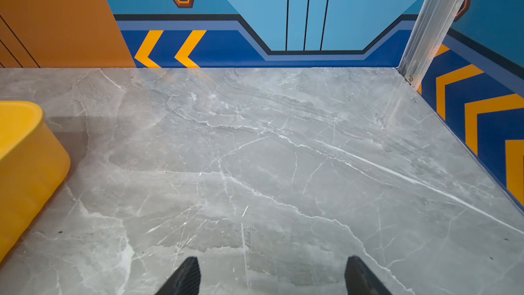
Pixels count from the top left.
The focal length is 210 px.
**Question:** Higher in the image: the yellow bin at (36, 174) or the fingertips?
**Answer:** The yellow bin at (36, 174)

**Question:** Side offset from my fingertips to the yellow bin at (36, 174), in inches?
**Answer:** Left: 8.8 in

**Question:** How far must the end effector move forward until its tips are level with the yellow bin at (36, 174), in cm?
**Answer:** 10.3 cm

